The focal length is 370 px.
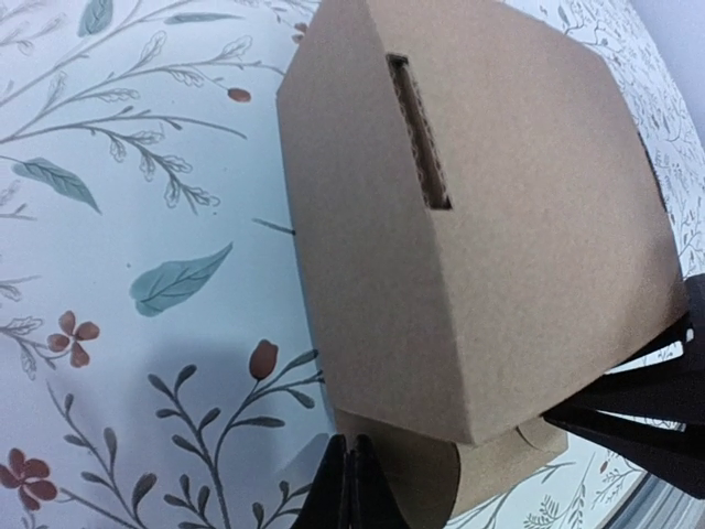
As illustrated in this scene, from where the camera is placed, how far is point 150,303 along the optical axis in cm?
9.2

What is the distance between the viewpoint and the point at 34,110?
0.085 meters

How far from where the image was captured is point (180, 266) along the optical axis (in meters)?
0.097

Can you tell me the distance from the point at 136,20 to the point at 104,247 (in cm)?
8.6

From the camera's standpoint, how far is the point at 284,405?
0.100 metres

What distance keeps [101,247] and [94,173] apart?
23 mm

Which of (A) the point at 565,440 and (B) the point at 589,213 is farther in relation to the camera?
(A) the point at 565,440

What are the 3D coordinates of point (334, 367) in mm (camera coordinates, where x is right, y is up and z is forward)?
(-4, -28, 95)

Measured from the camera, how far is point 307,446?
100 mm

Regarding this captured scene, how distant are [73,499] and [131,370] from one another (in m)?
0.045

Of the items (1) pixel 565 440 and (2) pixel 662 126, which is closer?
(1) pixel 565 440

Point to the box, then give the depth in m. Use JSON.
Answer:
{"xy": [474, 244], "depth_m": 0.059}

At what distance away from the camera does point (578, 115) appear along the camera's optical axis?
8.3 cm

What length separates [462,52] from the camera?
0.230 feet

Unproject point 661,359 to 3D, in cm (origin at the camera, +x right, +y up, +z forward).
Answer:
(22.0, -7.1, 19.5)

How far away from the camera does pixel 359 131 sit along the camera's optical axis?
2.86 inches

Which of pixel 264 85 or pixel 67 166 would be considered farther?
pixel 264 85

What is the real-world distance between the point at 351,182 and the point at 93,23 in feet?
0.390
